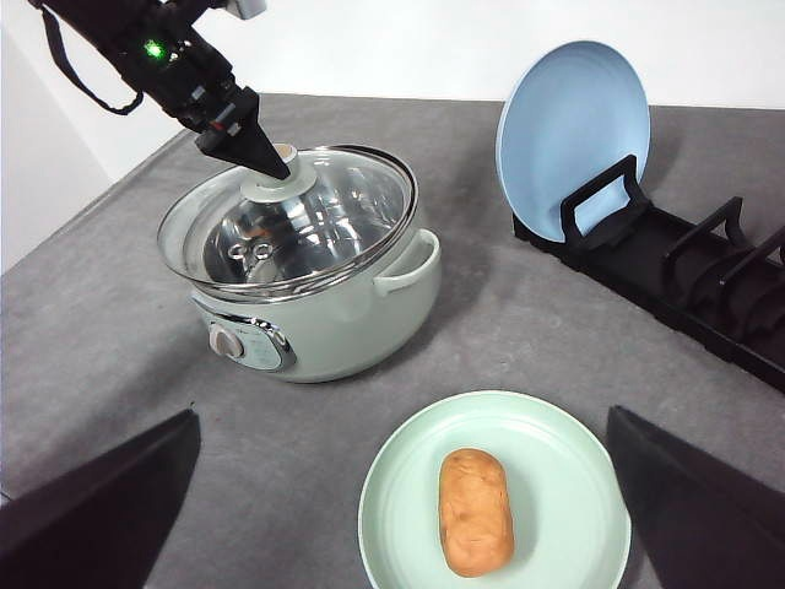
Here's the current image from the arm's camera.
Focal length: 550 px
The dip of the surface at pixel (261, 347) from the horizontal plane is 81°.
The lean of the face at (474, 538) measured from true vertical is 71°.
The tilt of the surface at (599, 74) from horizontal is 81°.
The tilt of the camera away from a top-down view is 46°.
